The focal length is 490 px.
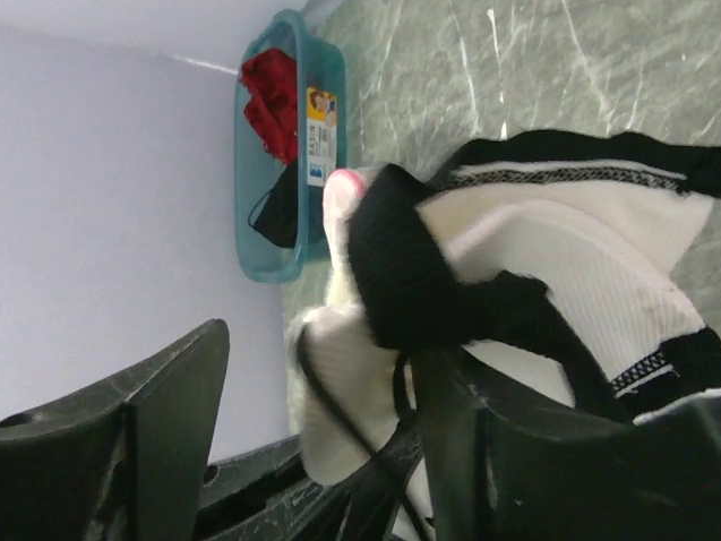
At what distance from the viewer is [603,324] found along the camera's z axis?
0.14 m

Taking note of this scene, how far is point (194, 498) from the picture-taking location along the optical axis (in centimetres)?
10.7

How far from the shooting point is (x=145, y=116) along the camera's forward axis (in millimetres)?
786

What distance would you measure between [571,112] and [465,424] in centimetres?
37.7

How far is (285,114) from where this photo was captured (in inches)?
29.00

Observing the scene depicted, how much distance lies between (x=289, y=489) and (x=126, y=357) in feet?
2.17

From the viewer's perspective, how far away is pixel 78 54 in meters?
0.74

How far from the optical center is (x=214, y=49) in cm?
80.1

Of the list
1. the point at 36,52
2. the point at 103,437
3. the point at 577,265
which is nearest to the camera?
the point at 103,437

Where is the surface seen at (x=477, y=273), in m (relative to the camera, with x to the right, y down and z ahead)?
(0.030, 0.001, 0.129)

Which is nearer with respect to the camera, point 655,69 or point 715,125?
point 715,125

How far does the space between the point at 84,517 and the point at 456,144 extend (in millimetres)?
486

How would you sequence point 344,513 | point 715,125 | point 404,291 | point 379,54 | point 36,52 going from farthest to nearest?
1. point 36,52
2. point 379,54
3. point 715,125
4. point 344,513
5. point 404,291

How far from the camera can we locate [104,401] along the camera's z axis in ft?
0.27

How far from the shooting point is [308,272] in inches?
30.38

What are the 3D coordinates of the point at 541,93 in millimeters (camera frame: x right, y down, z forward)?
(152, -149, 417)

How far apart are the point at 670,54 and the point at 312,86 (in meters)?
0.41

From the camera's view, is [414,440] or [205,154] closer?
[414,440]

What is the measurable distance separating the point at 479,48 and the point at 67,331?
0.66 meters

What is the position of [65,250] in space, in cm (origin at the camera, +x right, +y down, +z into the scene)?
(-43.6, -2.9, 70.1)

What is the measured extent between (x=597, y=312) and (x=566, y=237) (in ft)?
0.08

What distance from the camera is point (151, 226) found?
2.527ft

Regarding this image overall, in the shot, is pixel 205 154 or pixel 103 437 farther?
pixel 205 154
